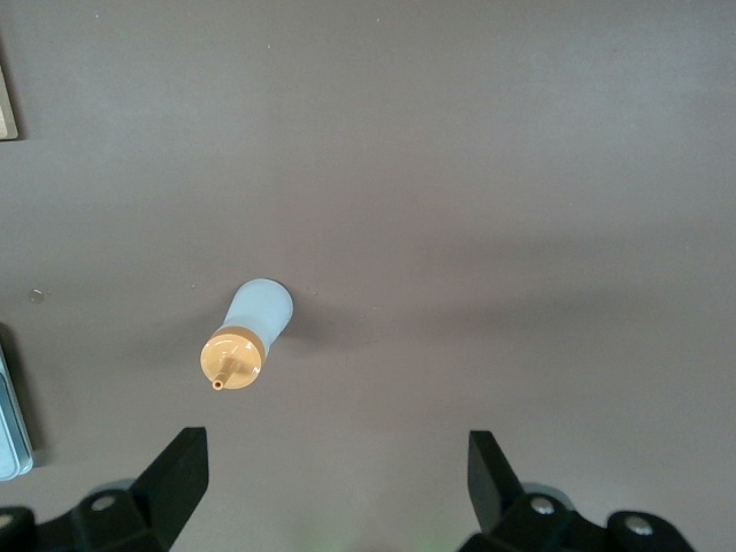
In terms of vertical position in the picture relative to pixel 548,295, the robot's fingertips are further down.
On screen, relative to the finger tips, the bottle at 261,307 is higher.
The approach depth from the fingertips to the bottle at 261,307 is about 30 cm.
